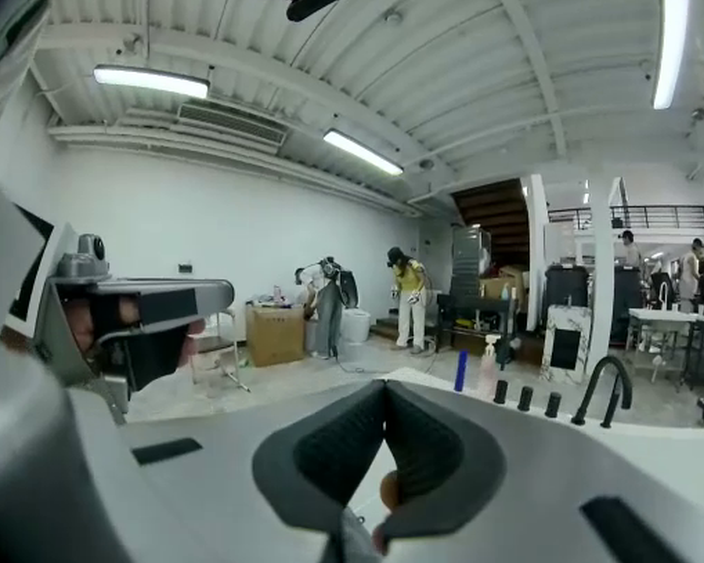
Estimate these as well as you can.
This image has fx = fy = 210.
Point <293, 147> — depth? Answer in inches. I'd say 107.1 in.
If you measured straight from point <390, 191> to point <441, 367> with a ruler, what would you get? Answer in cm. It's about 333.5 cm.
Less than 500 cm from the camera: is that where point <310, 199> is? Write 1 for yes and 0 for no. 1
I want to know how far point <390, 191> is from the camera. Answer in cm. The camera is 393.5 cm from point <390, 191>.
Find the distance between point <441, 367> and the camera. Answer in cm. Around 231.0 cm.
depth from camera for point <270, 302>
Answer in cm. Close to 257.5 cm.
